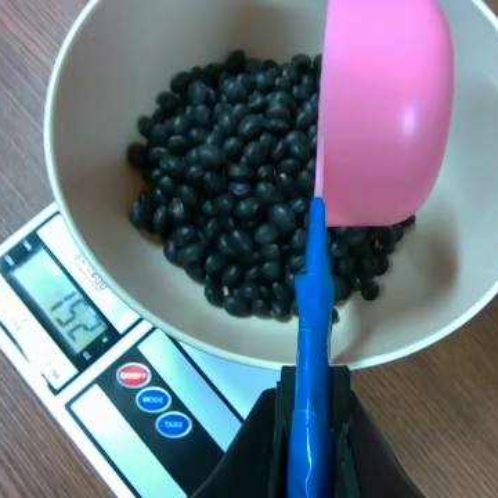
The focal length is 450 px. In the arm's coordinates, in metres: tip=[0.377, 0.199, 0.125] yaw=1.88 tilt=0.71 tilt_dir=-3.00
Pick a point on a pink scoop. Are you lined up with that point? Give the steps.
Pink scoop: pixel (389, 60)
Going straight down, the gripper lands at: (311, 412)
Gap right in the picture ≈ 0.016 m
Gap up in the picture ≈ 0.080 m
Picture right, in the arm's axes = (cos(yaw), sin(yaw)) = (cos(1.88), sin(1.88)) = (-0.304, 0.953)
Picture up, in the arm's axes = (-sin(yaw), cos(yaw)) = (-0.953, -0.304)
Move = gap right * picture right + gap up * picture up = 0.016 * (-0.304, 0.953) + 0.080 * (-0.953, -0.304) = (-0.081, -0.009) m
Target = tip + move = (0.377, 0.199) + (-0.081, -0.009) = (0.296, 0.190) m
Distance to move = sqrt((-0.081)^2 + (-0.009)^2) = 0.081 m
Lined up (within 0.02 m)? 0.081 >= 0.02, so no
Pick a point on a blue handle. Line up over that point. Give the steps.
Blue handle: pixel (311, 360)
Going straight down, the gripper lands at: (311, 412)
Gap right in the picture ≈ -0.002 m
Gap up in the picture ≈ 0.010 m
Picture right, in the arm's axes = (cos(yaw), sin(yaw)) = (cos(1.88), sin(1.88)) = (-0.304, 0.953)
Picture up, in the arm's axes = (-sin(yaw), cos(yaw)) = (-0.953, -0.304)
Move = gap right * picture right + gap up * picture up = -0.002 * (-0.304, 0.953) + 0.010 * (-0.953, -0.304) = (-0.009, -0.005) m
Target = tip + move = (0.377, 0.199) + (-0.009, -0.005) = (0.368, 0.194) m
Distance to move = sqrt((-0.009)^2 + (-0.005)^2) = 0.010 m
Lined up already (within 0.02 m)? 0.010 < 0.02, so yes
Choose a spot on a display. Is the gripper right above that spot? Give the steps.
Display: pixel (69, 311)
Going straight down, the gripper lands at: (311, 412)
Gap right in the picture ≈ -0.096 m
Gap up in the picture ≈ 0.034 m
Picture right, in the arm's axes = (cos(yaw), sin(yaw)) = (cos(1.88), sin(1.88)) = (-0.304, 0.953)
Picture up, in the arm's axes = (-sin(yaw), cos(yaw)) = (-0.953, -0.304)
Move = gap right * picture right + gap up * picture up = -0.096 * (-0.304, 0.953) + 0.034 * (-0.953, -0.304) = (-0.003, -0.102) m
Target = tip + move = (0.377, 0.199) + (-0.003, -0.102) = (0.374, 0.097) m
Distance to move = sqrt((-0.003)^2 + (-0.102)^2) = 0.102 m
Lined up (within 0.02 m)? 0.102 >= 0.02, so no
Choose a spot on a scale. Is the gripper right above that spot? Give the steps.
Scale: pixel (148, 401)
Going straight down, the gripper lands at: (311, 412)
Gap right in the picture ≈ -0.057 m
Gap up in the picture ≈ -0.006 m (measured in the arm's xy plane; from this camera angle, the point appears above the landing spot)
Picture right, in the arm's axes = (cos(yaw), sin(yaw)) = (cos(1.88), sin(1.88)) = (-0.304, 0.953)
Picture up, in the arm's axes = (-sin(yaw), cos(yaw)) = (-0.953, -0.304)
Move = gap right * picture right + gap up * picture up = -0.057 * (-0.304, 0.953) + (-0.006) * (-0.953, -0.304) = (0.023, -0.052) m
Target = tip + move = (0.377, 0.199) + (0.023, -0.052) = (0.400, 0.147) m
Distance to move = sqrt(0.023^2 + (-0.052)^2) = 0.057 m
Lined up (within 0.02 m)? 0.057 >= 0.02, so no
